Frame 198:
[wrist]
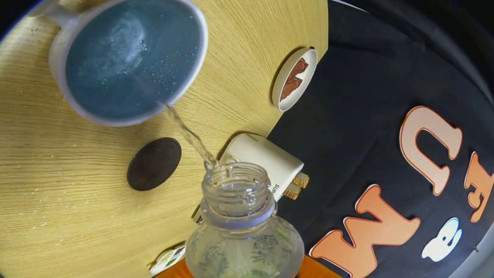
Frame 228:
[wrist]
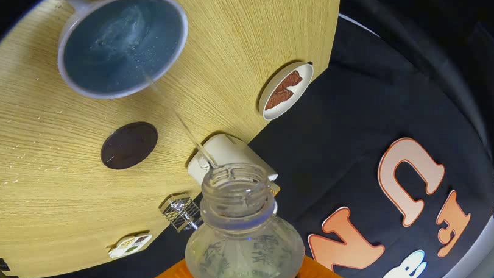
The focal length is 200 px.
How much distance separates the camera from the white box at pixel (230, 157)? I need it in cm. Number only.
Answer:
41.1
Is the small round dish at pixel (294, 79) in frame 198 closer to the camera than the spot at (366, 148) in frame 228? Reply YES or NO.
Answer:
YES
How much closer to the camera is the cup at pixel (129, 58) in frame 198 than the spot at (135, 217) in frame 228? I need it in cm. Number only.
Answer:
39.4
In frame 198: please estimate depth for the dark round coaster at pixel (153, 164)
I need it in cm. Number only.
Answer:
27.8
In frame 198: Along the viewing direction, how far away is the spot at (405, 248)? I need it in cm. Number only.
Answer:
45.1
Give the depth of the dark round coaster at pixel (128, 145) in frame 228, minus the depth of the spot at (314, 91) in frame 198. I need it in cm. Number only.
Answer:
-40.0
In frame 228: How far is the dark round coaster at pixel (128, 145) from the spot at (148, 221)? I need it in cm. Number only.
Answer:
51.6
